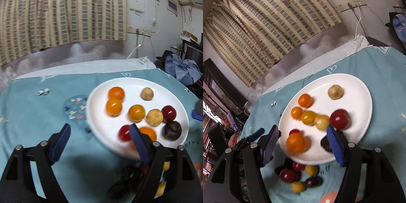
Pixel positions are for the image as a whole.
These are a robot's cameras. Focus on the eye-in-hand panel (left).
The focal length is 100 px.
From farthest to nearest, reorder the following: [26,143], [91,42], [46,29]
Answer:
[91,42], [46,29], [26,143]

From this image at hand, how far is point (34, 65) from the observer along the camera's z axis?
787mm

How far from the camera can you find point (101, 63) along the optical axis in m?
0.474

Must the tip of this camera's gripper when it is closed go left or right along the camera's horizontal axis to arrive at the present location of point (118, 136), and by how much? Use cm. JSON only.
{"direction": "right", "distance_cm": 3.3}

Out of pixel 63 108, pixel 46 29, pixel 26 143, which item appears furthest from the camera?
pixel 46 29

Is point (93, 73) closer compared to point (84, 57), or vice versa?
point (93, 73)

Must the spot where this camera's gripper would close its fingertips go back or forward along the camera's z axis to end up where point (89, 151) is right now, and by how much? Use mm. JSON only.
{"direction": "forward", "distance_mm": 23}

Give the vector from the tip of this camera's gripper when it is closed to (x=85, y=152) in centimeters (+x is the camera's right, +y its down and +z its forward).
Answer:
(-2.4, 5.9, 2.1)

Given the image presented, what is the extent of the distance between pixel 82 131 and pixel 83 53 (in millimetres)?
887

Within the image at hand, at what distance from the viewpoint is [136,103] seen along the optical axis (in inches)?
9.74

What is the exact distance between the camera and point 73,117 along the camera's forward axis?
0.694ft

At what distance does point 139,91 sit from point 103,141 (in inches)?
7.85

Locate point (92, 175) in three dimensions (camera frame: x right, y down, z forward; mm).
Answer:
(-14, 120, 121)

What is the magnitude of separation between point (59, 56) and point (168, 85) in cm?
93.8

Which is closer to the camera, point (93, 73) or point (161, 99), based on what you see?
point (161, 99)

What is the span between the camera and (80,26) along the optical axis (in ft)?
2.021

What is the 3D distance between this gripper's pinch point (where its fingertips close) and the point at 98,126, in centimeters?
4.8

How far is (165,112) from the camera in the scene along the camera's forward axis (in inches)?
7.00

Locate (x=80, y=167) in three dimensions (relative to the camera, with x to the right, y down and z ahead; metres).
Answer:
(-0.034, 0.111, 0.131)

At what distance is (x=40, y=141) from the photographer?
0.159m

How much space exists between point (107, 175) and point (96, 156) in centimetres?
4.0

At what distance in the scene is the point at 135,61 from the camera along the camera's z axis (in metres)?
0.497

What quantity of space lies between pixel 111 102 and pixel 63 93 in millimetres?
166

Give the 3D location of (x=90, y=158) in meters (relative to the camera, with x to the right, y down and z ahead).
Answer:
(-0.018, 0.098, 0.144)

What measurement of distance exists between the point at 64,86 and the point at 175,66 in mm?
1035

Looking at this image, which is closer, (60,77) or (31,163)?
(31,163)

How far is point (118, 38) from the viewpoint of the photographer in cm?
73.7
